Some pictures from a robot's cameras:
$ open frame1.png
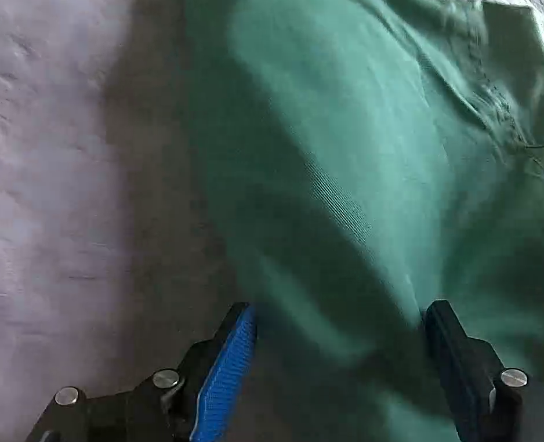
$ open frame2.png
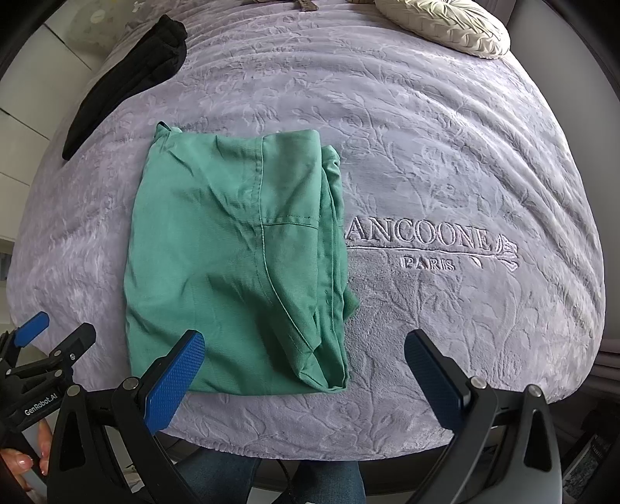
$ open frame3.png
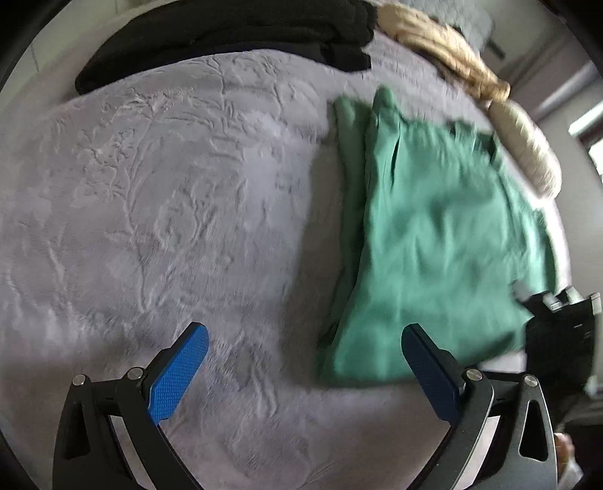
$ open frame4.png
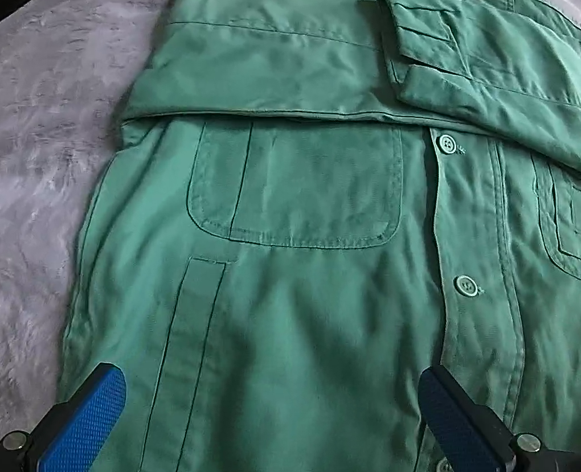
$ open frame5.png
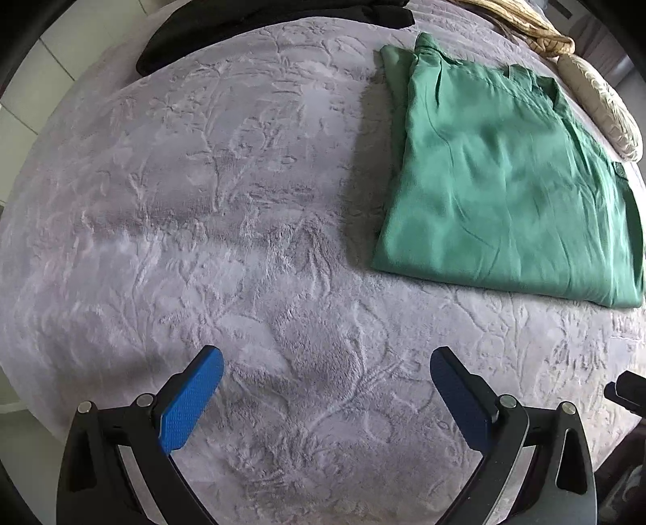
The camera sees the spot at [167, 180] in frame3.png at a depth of 19 cm.
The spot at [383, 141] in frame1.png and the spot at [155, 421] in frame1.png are 14 cm apart.
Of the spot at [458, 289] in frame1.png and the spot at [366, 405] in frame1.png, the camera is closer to the spot at [366, 405] in frame1.png.
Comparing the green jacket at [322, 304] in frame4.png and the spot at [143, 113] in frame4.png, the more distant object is the spot at [143, 113] in frame4.png.
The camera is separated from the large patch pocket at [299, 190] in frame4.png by 20 cm.
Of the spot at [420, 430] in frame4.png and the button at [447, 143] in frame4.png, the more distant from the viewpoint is the button at [447, 143] in frame4.png.
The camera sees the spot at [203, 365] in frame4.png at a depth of 16 cm.
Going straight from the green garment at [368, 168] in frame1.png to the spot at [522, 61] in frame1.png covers 19 cm.
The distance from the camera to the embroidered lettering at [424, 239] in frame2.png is 21 cm.
